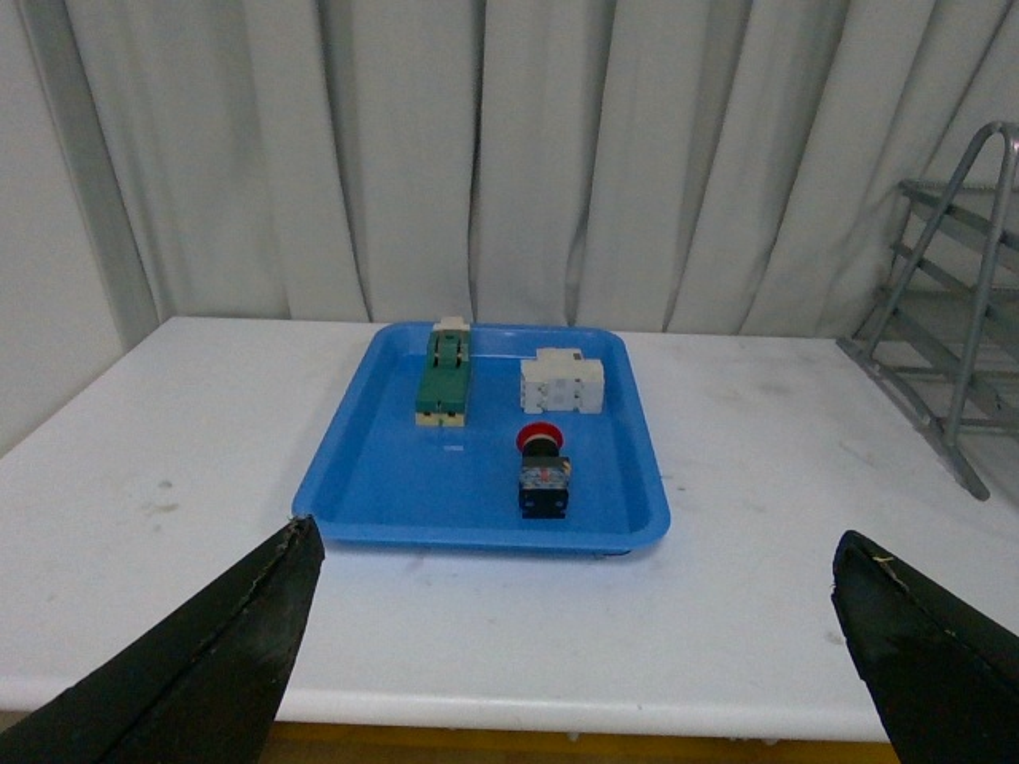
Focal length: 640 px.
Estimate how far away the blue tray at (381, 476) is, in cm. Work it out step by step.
Physical span: about 26.1 cm
Opposite edges: (329, 428), (652, 444)
Span in the image = sqrt((652 - 329)^2 + (444 - 428)^2) = 323 px
Distance from the camera = focal length * physical span / span in the image = 640 * 26.1 / 323 = 51.7 cm
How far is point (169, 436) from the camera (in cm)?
55.9
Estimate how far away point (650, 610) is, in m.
0.41
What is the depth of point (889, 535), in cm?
47.5
